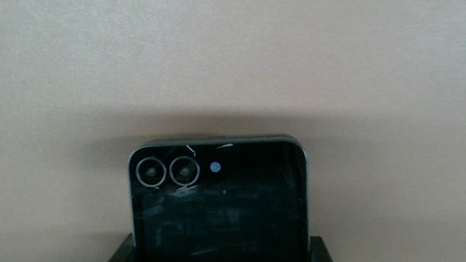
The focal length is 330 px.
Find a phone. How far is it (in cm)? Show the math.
Pixel: (219, 204)
Edges: (134, 234), (308, 228)
Span in pixels = sqrt((308 - 134)**2 + (234 - 228)**2) = 174 px
Physical span ~ 7.0 cm
Depth = focal length * physical span / span in pixels = 330 * 7.0 / 174 = 13.3 cm
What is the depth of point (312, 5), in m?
0.17
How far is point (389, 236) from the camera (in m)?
0.19
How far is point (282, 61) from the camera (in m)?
0.17
